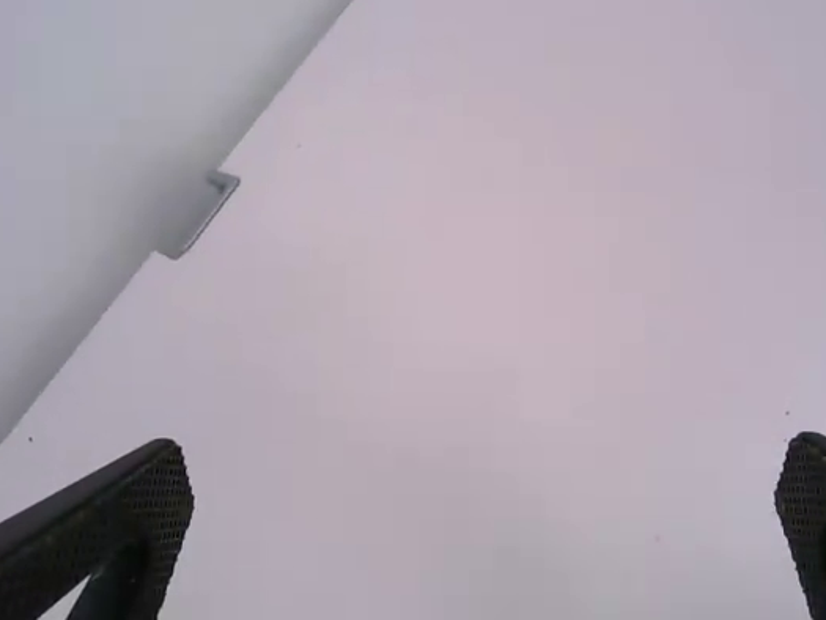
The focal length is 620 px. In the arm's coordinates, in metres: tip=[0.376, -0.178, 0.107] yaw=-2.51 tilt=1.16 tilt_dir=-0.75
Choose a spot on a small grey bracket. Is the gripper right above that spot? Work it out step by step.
Small grey bracket: pixel (225, 183)
Going straight down, the gripper lands at: (659, 601)
Error right in the image: about -0.233 m
Error up in the image: about 0.254 m
Image right, in the arm's axes = (cos(yaw), sin(yaw)) = (cos(-2.51), sin(-2.51)) = (-0.807, -0.590)
Image up, in the arm's axes = (-sin(yaw), cos(yaw)) = (0.590, -0.807)
Move = error right * image right + error up * image up = -0.233 * (-0.807, -0.590) + 0.254 * (0.590, -0.807) = (0.338, -0.068) m
Target = tip + move = (0.376, -0.178) + (0.338, -0.068) = (0.714, -0.246) m
Length of the move = sqrt(0.338^2 + (-0.068)^2) = 0.345 m
Lined up (within 0.02 m)? 0.345 >= 0.02, so no
